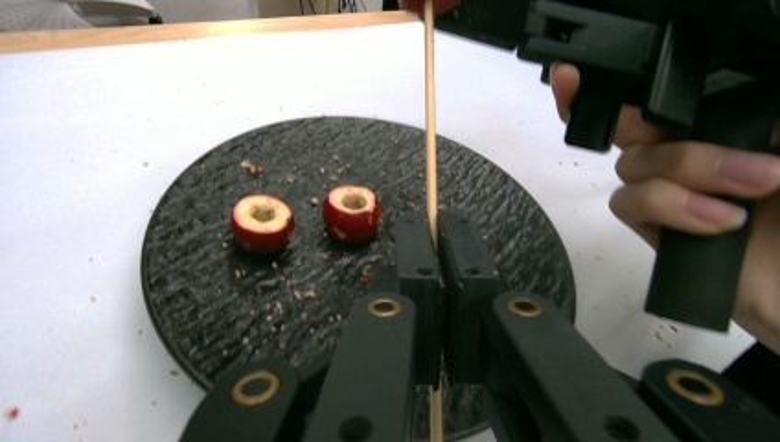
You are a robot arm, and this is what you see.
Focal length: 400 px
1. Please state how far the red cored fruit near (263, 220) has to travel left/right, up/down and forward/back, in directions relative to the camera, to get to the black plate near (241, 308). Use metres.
left by 0.000, then down by 0.037, then back by 0.029
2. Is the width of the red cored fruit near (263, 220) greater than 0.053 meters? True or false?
false
